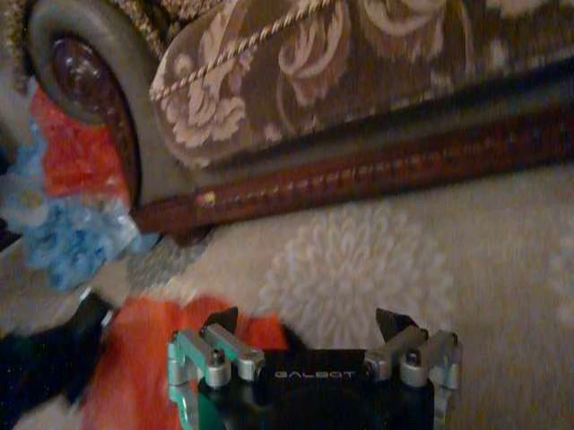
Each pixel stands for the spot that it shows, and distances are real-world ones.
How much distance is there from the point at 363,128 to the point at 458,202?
0.286 m

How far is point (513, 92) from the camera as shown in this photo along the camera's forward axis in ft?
1.828

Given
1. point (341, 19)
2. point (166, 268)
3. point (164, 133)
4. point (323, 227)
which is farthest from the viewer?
point (166, 268)

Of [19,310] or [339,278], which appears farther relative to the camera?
[19,310]

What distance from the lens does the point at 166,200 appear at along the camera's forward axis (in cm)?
87.0

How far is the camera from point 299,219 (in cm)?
88.2

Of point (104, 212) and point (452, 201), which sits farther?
point (104, 212)

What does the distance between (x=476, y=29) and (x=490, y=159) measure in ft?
0.848

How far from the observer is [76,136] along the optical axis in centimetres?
97.8

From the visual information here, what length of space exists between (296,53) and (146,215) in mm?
641

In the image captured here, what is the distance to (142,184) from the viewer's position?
2.782ft

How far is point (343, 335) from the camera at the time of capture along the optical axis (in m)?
0.617

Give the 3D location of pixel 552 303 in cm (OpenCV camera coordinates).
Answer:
(46.3, 11.0, 51.2)

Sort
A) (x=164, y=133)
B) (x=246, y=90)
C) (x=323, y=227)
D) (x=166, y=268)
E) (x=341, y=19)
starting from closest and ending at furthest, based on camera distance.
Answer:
(x=341, y=19) → (x=246, y=90) → (x=164, y=133) → (x=323, y=227) → (x=166, y=268)

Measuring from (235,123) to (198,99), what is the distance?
8.4 centimetres

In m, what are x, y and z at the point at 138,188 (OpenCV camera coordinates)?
(-0.449, -0.071, 0.858)

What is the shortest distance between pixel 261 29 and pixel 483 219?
574 millimetres

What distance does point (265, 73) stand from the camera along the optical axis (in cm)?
54.7

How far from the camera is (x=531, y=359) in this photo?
47.5cm

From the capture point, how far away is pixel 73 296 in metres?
1.023

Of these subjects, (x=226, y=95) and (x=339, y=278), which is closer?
(x=226, y=95)

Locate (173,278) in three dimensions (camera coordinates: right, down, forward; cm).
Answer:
(-37.0, 13.7, 92.0)

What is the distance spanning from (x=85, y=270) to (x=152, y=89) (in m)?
0.695
